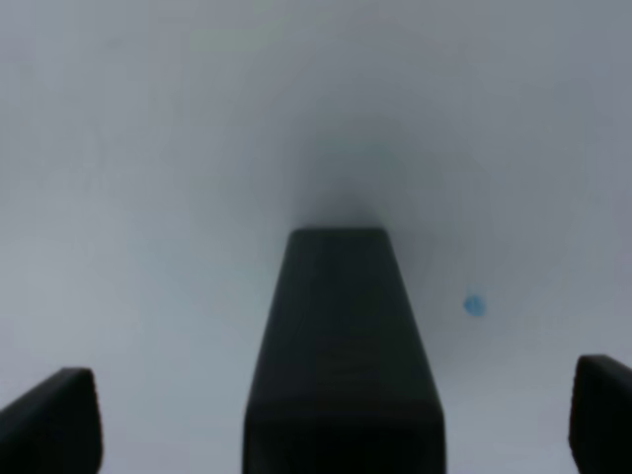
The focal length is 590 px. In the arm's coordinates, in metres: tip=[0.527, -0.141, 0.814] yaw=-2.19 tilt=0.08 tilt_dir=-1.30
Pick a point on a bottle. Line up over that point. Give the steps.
Bottle: at (341, 337)
Spot straight below the gripper: (338, 393)
Offset right in the image ~ 0.001 m
Offset up in the image ~ 0.011 m
Image right, in the arm's axes = (cos(yaw), sin(yaw)) = (cos(-2.19), sin(-2.19)) = (-0.580, -0.814)
Image up, in the arm's axes = (-sin(yaw), cos(yaw)) = (0.814, -0.580)
Move = offset right * image right + offset up * image up = 0.001 * (-0.580, -0.814) + 0.011 * (0.814, -0.580) = (0.008, -0.007) m
Target = tip + move = (0.527, -0.141) + (0.008, -0.007) = (0.535, -0.148) m
Length of the move = sqrt(0.008**2 + (-0.007)**2) = 0.011 m
Lined up before moving (within 0.02 m)? 0.011 < 0.02, so yes
